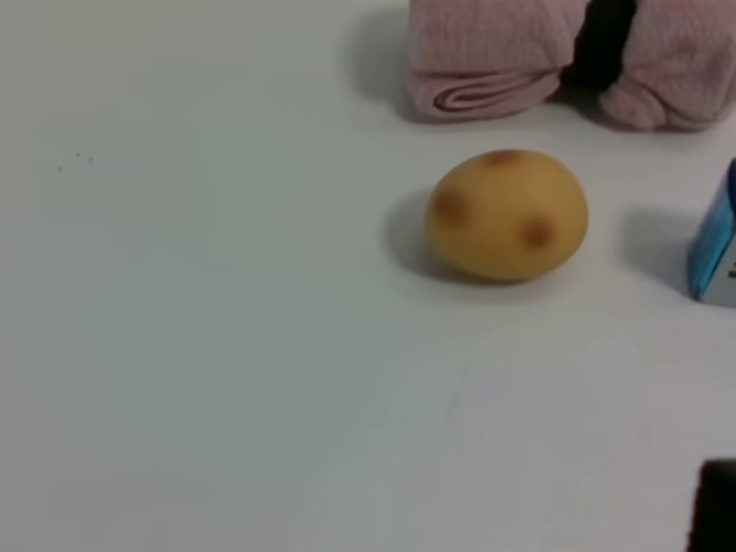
- Left or right: which way does the toothpaste box seen at <713, 248> travel to reach the potato seen at <507, 214> in this shot?
[A] left [B] right
- A
- Would the robot find the potato seen at <507, 214> too wide for its fingers, which open to 0.03 m?
[A] No [B] Yes
- B
